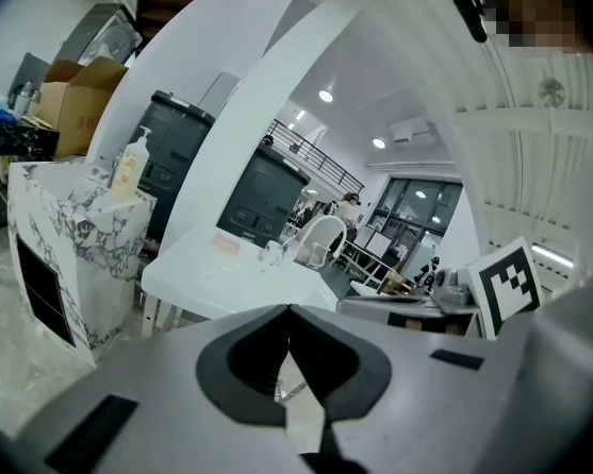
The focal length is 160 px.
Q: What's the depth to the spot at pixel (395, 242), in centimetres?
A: About 546.5cm from the camera.
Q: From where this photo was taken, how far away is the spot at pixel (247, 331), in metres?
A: Close to 0.071m.
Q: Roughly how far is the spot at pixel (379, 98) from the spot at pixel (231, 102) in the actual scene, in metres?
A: approx 5.525m
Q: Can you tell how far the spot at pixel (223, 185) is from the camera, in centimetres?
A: 65.1cm or so.
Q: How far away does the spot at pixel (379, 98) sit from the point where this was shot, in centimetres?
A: Around 362.8cm.
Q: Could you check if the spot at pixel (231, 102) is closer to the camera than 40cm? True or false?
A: False.
